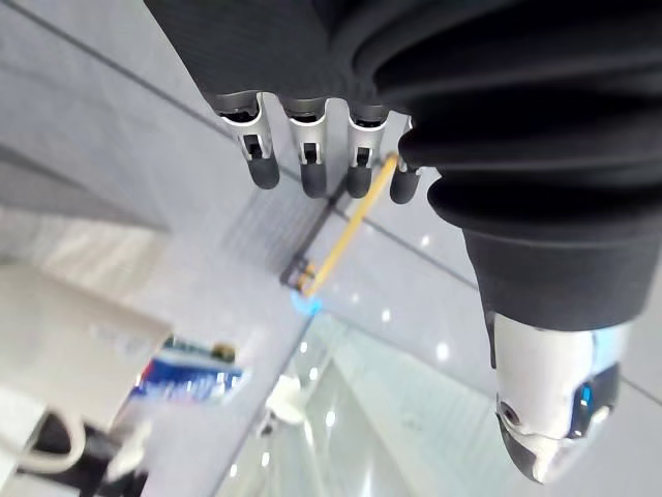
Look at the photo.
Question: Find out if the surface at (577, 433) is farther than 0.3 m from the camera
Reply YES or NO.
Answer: NO.

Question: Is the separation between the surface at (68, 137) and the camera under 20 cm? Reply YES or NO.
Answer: NO.

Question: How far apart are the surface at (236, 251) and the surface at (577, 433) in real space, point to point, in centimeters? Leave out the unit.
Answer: 49.5

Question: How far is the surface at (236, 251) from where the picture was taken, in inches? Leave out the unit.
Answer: 21.1

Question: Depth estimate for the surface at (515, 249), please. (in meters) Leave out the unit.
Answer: 0.088

